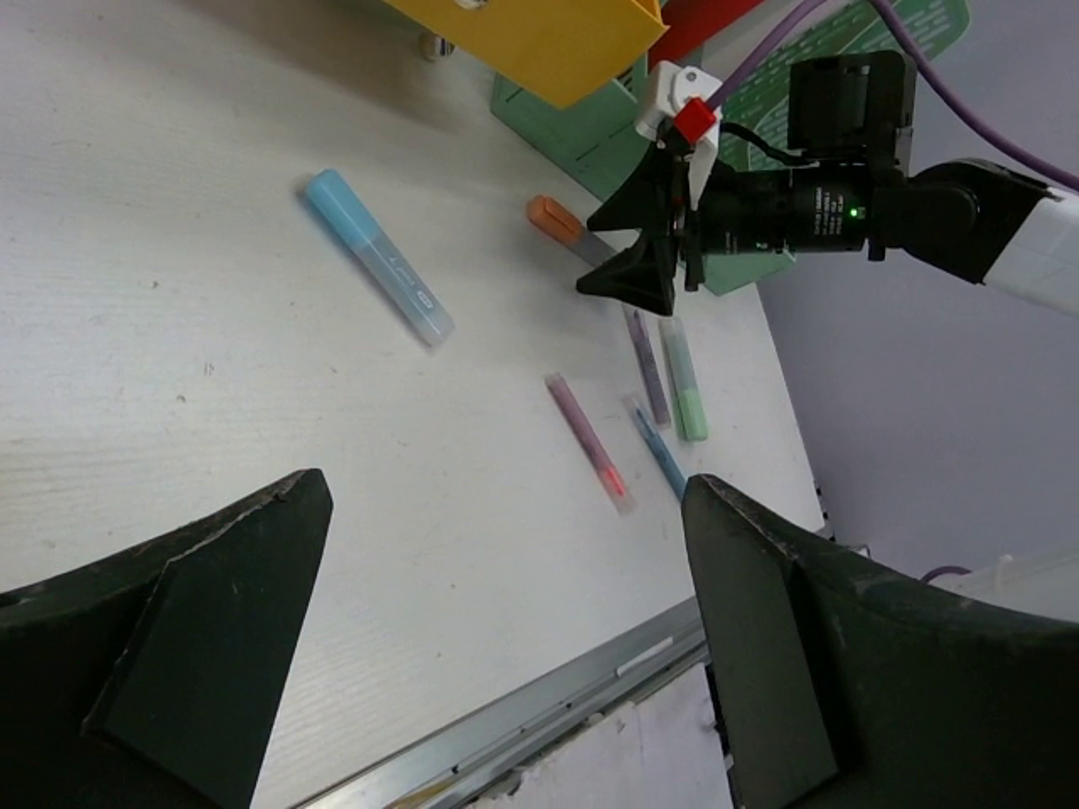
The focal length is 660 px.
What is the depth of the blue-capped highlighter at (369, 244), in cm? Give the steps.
Real size ≈ 11.5 cm
Edge pixels: (316, 178), (444, 337)
Apparent size = √((444 − 316)² + (337 − 178)²) = 204 px
Distance from the camera = focal length × real size ÷ apparent size = 660 × 11.5 ÷ 204 = 37.2 cm
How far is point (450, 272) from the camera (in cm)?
44.2
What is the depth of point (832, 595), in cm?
7.8
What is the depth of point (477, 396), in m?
0.430
